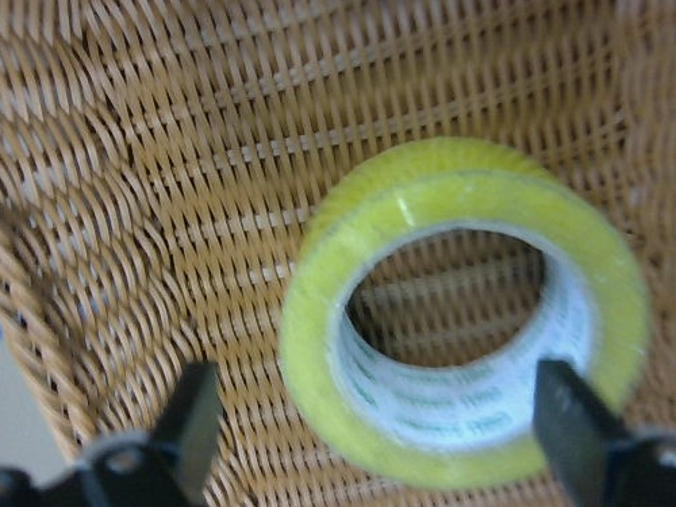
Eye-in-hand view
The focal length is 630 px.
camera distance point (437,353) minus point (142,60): 1.7 inches
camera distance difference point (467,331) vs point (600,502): 5.4 inches
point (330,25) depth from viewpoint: 8.2 inches
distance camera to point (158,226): 9.3 inches
